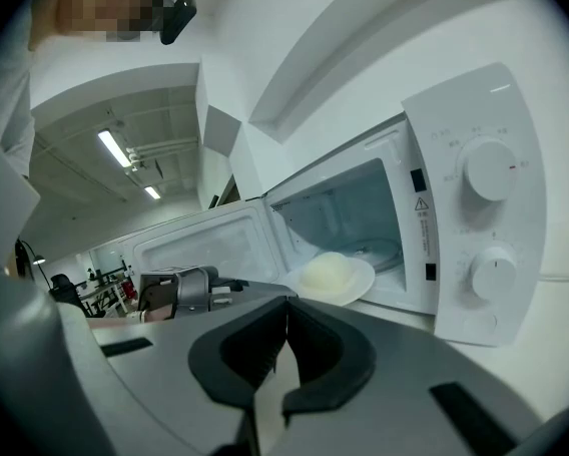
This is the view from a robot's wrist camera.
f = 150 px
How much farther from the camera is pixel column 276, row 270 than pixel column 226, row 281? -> Pixel column 276, row 270 is farther from the camera than pixel column 226, row 281 by 21.5 cm.
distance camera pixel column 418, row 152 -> The depth at pixel column 418, row 152 is 10.6 cm.
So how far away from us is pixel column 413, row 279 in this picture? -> The distance from the camera to pixel column 413, row 279 comes out to 14.8 cm.
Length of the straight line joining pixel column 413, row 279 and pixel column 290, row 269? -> Going straight from pixel column 413, row 279 to pixel column 290, row 269 covers 29.4 cm.
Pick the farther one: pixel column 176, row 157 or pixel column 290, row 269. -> Comparing pixel column 176, row 157 with pixel column 290, row 269, the object at greater depth is pixel column 176, row 157.
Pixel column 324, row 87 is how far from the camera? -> The distance from the camera to pixel column 324, row 87 is 45.8 cm.
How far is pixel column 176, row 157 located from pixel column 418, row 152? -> The distance separating pixel column 176, row 157 and pixel column 418, row 152 is roughly 443.3 cm.
